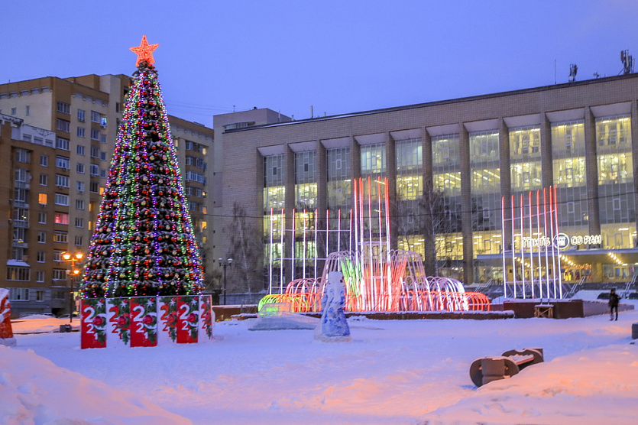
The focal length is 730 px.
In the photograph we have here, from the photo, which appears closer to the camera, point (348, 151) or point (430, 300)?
point (430, 300)

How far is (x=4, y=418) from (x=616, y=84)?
2509 inches

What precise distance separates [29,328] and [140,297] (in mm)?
22971

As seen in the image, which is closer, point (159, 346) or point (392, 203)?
point (159, 346)

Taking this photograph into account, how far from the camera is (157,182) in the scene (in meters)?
22.1

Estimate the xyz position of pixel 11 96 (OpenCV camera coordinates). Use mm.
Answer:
(-32326, -12152, 77062)

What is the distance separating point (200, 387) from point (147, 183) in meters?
11.3

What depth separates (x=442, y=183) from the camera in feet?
227

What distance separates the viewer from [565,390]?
823 centimetres

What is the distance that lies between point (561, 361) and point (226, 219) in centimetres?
6736

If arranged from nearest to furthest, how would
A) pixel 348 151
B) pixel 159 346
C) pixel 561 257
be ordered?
pixel 159 346 < pixel 561 257 < pixel 348 151

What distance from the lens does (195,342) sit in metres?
21.1

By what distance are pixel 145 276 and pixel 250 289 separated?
51834 millimetres

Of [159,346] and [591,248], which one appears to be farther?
[591,248]

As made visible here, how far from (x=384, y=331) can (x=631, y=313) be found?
15748mm

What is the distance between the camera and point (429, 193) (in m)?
62.8

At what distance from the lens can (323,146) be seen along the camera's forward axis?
2928 inches

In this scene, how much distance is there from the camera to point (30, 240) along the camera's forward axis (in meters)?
66.7

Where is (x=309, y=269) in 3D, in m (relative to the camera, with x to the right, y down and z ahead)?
(-0.90, 5.59, 72.12)

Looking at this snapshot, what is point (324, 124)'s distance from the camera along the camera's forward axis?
2894 inches

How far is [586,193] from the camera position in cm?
6303

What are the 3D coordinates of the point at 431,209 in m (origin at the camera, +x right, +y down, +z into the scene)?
(9.46, -0.23, 61.81)

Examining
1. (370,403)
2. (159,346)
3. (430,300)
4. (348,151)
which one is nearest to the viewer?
(370,403)
